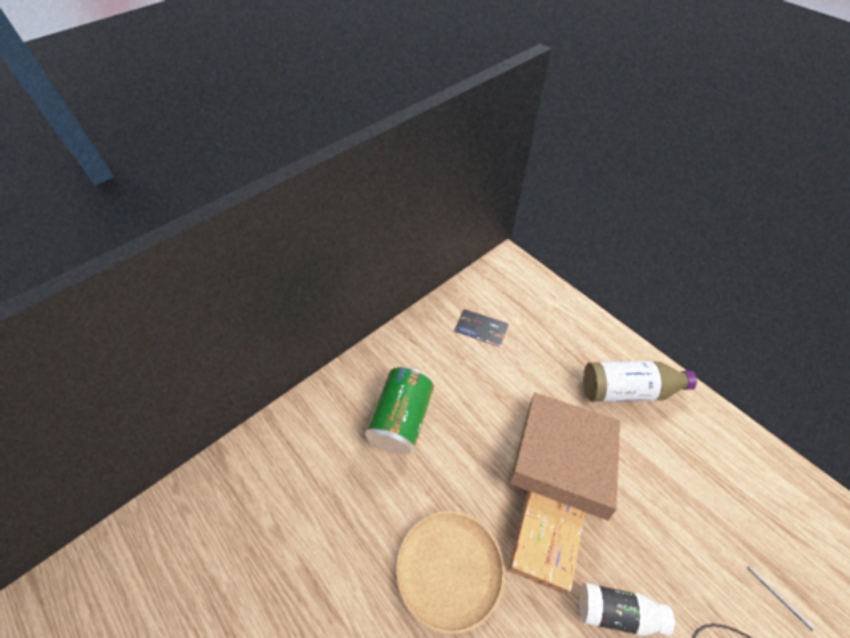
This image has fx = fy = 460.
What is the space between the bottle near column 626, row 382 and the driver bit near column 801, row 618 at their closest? 229 millimeters
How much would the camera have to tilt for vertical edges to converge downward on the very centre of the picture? 35 degrees
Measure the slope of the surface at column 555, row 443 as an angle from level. 17 degrees
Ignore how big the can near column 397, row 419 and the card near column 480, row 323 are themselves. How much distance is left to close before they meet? 126 millimeters
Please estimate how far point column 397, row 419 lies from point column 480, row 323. 259 millimeters
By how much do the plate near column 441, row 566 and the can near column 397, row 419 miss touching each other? 86 millimeters
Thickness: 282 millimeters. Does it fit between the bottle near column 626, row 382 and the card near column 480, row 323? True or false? False
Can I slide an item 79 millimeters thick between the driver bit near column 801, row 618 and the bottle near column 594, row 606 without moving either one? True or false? True
